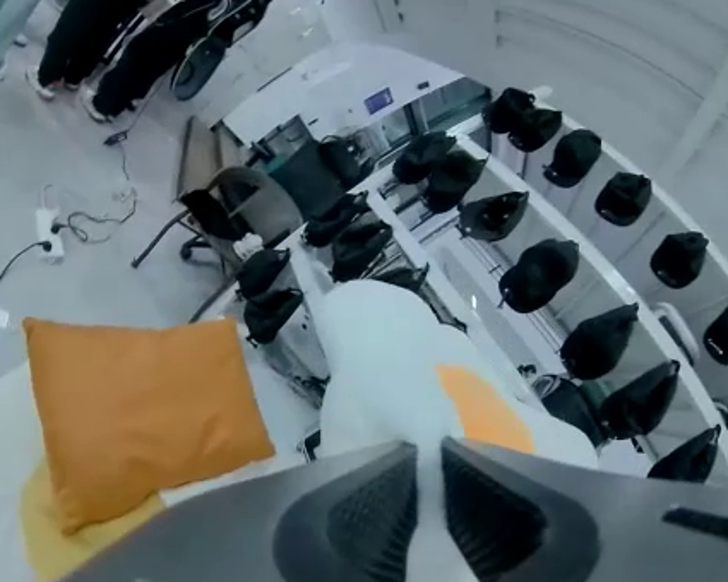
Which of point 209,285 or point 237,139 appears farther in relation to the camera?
point 237,139

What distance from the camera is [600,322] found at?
1.446 feet

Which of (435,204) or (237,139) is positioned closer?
(435,204)

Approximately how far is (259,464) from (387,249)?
2.407ft

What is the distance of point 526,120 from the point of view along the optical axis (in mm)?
729

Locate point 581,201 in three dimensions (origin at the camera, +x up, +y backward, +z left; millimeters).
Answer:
(460, -925, -996)

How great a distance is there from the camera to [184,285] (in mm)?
1188

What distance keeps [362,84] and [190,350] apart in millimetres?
4133

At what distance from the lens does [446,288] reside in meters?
0.701

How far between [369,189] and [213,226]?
688 mm

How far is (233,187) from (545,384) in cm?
172.3

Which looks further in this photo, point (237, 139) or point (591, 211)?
point (237, 139)

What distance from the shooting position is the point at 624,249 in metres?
0.793

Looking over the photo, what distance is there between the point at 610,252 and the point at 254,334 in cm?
158.7

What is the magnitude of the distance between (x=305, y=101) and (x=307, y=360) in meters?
3.409

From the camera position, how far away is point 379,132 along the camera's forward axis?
4121mm

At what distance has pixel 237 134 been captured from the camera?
9.556 feet

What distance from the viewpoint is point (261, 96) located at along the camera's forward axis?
2739 millimetres

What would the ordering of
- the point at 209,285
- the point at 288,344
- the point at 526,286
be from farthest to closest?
1. the point at 209,285
2. the point at 288,344
3. the point at 526,286

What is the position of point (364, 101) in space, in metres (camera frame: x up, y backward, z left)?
(2.842, -3.516, 0.113)

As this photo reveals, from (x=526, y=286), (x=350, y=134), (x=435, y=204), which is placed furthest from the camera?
(x=350, y=134)

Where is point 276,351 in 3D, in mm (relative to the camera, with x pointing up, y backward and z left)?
(-268, -1160, 401)

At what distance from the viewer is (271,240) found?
1.404 m
